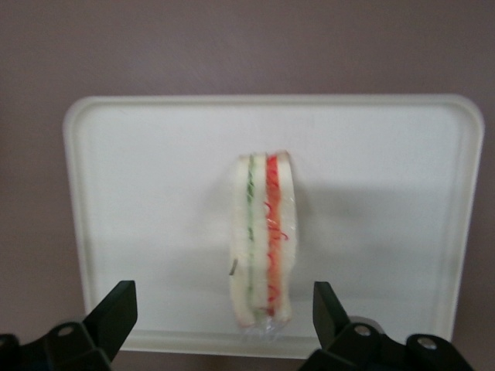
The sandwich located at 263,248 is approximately 5.3 centimetres in width.
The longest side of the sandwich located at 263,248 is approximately 14.8 centimetres.
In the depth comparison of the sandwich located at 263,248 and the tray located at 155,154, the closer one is the sandwich.
